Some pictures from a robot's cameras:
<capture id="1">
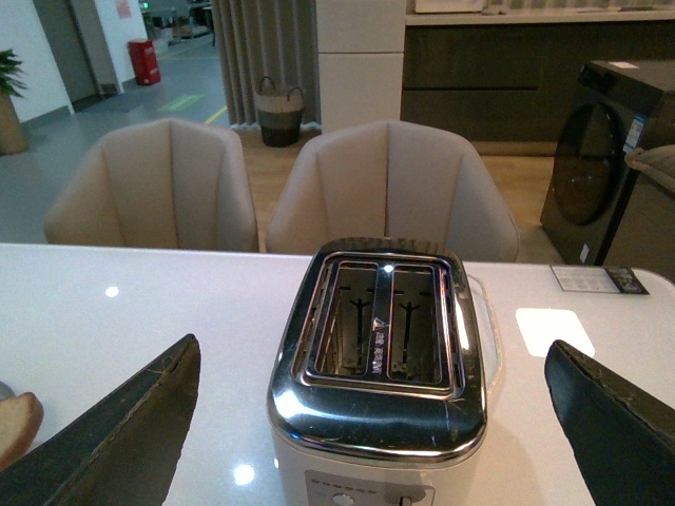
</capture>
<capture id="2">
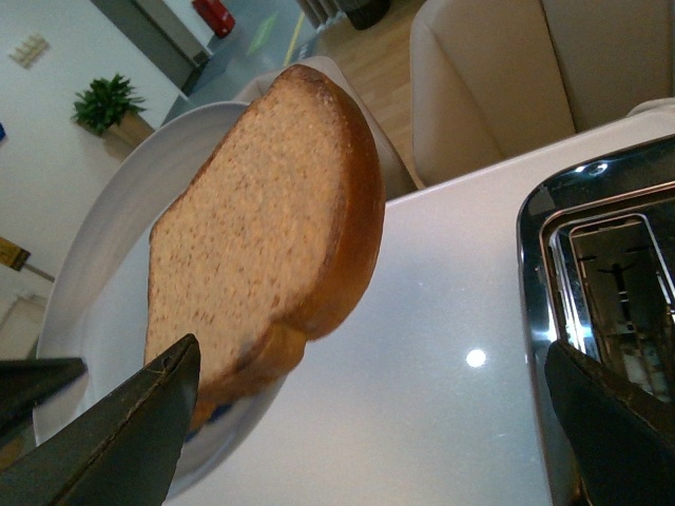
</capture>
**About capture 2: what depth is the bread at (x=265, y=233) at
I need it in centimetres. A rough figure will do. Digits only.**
13

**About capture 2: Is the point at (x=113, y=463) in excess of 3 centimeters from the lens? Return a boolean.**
true

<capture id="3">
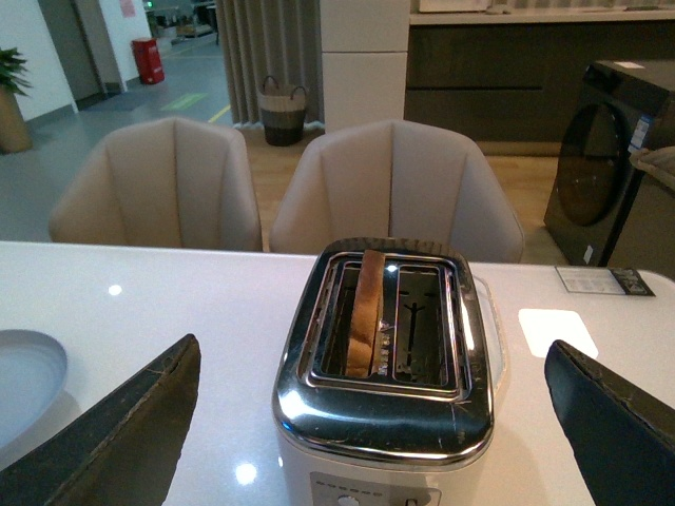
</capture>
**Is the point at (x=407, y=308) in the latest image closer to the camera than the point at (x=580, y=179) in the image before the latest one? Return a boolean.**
false

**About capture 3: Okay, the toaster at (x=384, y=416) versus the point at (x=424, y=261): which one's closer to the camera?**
toaster at (x=384, y=416)

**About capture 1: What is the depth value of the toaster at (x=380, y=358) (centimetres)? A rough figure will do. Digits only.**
31

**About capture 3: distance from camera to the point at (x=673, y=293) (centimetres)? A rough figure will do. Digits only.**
67

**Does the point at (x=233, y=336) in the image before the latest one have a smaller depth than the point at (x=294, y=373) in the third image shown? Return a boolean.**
true

